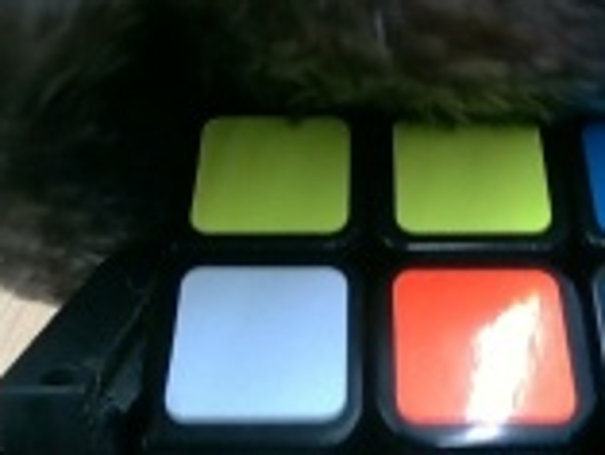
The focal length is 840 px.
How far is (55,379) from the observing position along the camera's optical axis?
0.077 meters

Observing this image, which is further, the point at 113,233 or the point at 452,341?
the point at 113,233

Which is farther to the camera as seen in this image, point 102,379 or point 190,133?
point 190,133

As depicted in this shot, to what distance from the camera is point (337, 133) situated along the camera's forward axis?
0.315 feet

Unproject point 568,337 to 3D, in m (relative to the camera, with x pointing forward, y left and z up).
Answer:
(0.079, -0.026, -0.011)

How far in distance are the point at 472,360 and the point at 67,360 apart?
3.8 cm

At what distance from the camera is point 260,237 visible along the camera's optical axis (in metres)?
0.089

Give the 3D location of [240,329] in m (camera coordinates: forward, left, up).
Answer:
(0.082, 0.006, -0.010)

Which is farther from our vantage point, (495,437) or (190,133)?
(190,133)

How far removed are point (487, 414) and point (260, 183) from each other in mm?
36

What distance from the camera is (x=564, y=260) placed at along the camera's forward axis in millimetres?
85

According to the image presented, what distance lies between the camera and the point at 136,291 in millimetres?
92

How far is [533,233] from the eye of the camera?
0.281 feet

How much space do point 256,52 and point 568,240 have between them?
3.8 cm

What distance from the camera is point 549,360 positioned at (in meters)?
0.077

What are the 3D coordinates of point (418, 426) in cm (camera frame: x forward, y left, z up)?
(7.4, -1.1, -1.8)

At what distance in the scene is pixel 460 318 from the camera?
0.081 m

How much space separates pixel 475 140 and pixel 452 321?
23 millimetres

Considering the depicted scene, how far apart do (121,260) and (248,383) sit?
0.029 metres

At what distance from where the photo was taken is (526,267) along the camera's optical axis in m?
0.084
